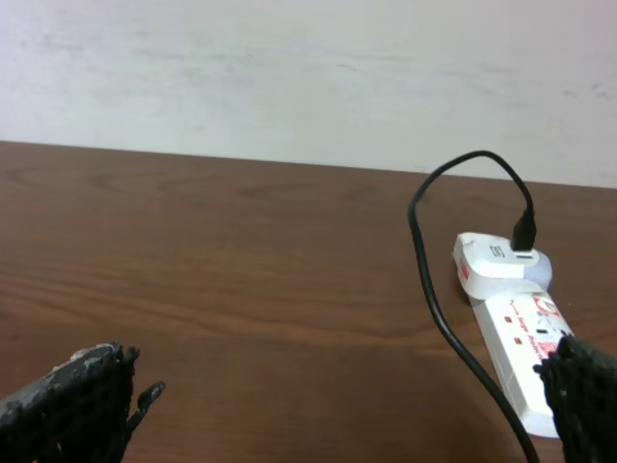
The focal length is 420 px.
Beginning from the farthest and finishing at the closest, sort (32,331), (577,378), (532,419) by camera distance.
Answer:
1. (32,331)
2. (532,419)
3. (577,378)

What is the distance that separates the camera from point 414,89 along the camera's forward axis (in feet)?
1.790

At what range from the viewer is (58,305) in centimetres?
34.5

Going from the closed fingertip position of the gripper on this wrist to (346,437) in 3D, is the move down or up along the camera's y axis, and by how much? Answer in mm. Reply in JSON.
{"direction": "down", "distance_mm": 91}

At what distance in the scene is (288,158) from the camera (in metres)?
0.612

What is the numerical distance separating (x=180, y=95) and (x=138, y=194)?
159mm

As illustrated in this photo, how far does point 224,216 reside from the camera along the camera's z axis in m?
0.471

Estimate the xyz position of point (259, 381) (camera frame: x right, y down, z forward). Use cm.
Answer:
(-3.3, 10.2, 28.6)

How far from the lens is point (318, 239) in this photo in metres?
0.437

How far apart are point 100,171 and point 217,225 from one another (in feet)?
0.702

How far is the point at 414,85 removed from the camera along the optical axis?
1.780 feet

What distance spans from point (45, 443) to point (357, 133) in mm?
552

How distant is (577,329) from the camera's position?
13.31 inches

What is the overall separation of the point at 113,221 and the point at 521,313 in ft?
1.330

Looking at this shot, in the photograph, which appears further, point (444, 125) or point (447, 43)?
point (444, 125)

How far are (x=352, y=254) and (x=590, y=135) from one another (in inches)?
15.83

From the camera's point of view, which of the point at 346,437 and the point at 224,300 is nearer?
the point at 346,437

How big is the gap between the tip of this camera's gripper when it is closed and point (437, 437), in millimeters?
197

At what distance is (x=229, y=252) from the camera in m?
0.413

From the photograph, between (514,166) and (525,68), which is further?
(514,166)

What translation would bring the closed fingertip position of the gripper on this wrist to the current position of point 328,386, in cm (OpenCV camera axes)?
(0.9, 7.1, 18.8)

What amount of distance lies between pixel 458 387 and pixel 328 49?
1.405ft

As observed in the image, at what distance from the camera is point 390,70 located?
1.759 ft

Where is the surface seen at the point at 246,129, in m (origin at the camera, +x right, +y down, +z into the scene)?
(-0.087, -0.144, 0.593)

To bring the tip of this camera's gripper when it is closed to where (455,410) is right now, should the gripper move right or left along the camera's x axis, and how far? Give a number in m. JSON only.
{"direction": "right", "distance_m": 0.091}

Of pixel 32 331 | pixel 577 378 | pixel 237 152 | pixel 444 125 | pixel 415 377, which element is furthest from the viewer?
pixel 237 152

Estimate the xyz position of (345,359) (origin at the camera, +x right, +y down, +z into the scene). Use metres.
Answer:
(0.027, 0.093, 0.303)
